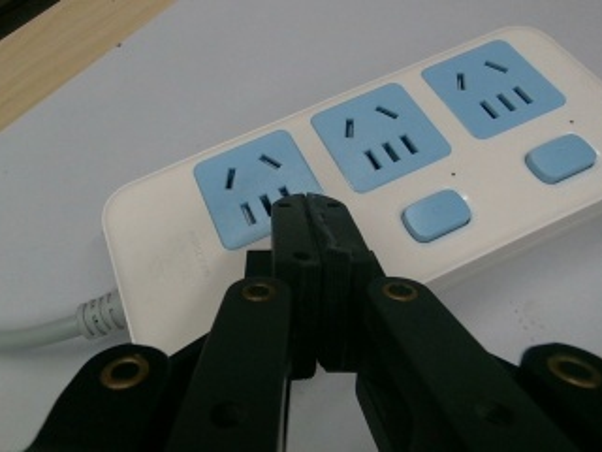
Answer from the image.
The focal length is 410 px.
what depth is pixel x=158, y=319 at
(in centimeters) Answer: About 11.1 centimeters.
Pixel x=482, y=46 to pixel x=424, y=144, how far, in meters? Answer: About 0.049 meters.
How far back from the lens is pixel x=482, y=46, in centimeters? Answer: About 14.9 centimeters.
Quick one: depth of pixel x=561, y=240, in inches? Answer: About 5.9 inches.
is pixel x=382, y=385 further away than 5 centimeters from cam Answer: Yes.
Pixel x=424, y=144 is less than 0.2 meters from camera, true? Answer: Yes.
